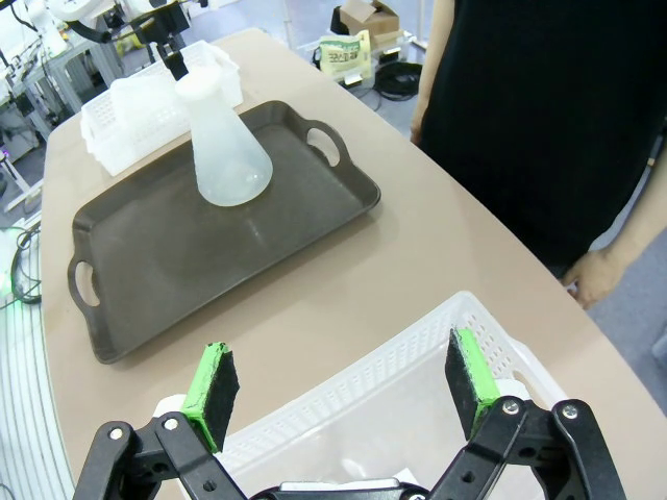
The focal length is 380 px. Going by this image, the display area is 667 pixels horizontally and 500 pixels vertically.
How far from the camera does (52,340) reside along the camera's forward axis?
404 millimetres

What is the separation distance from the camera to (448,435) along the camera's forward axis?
1.012ft

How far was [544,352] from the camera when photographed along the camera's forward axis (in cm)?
33.5

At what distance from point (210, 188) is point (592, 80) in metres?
0.475

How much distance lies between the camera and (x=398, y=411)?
32.7cm

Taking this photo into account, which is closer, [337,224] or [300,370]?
[300,370]

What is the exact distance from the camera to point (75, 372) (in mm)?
377

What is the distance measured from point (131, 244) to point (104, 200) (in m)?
0.106

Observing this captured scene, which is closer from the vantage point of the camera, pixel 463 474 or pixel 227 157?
pixel 463 474

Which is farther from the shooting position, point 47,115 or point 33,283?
point 47,115

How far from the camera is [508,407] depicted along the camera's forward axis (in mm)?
86

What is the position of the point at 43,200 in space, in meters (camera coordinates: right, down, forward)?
(-0.560, -0.110, 0.567)

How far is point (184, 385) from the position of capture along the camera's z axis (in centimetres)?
36.1

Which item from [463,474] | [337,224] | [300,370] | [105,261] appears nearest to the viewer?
[463,474]

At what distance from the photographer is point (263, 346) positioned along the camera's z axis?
37.8 centimetres

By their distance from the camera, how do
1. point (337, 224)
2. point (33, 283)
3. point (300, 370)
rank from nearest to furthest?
point (300, 370)
point (337, 224)
point (33, 283)

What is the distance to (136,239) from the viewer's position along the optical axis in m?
0.473

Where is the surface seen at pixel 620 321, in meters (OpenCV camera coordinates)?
(1.101, 0.245, 1.147)

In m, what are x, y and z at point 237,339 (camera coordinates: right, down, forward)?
(-0.103, 0.086, 0.385)

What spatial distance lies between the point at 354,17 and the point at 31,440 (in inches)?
91.49

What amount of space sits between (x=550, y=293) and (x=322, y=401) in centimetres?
27.1

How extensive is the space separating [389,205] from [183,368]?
30.4 cm

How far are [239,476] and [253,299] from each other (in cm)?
18.9
